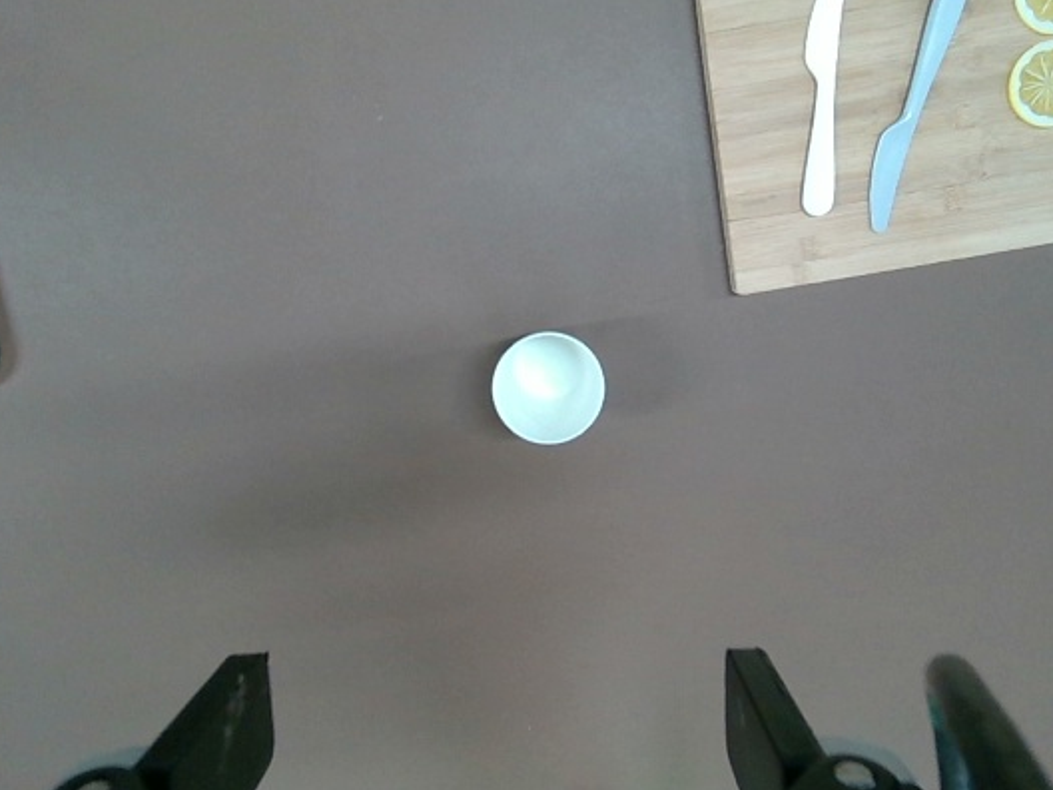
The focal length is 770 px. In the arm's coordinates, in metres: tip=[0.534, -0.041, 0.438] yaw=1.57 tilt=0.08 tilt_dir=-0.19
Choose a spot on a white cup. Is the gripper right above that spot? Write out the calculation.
White cup: pixel (547, 384)
Spot straight below the gripper: (537, 351)
Gap right in the image ≈ 0.007 m
Gap up in the image ≈ -0.024 m
Image right, in the arm's axes = (cos(yaw), sin(yaw)) = (cos(1.57), sin(1.57)) = (0.001, 1.000)
Image up, in the arm's axes = (-sin(yaw), cos(yaw)) = (-1.000, 0.001)
Move = gap right × image right + gap up × image up = 0.007 × (0.001, 1.000) + (-0.024) × (-1.000, 0.001) = (0.024, 0.007) m
Goal = tip + move = (0.534, -0.041) + (0.024, 0.007) = (0.558, -0.034) m
Length of the move = √(0.024² + 0.007²) = 0.025 m
Lined up (within 0.02 m)? 0.025 ≥ 0.02, so no
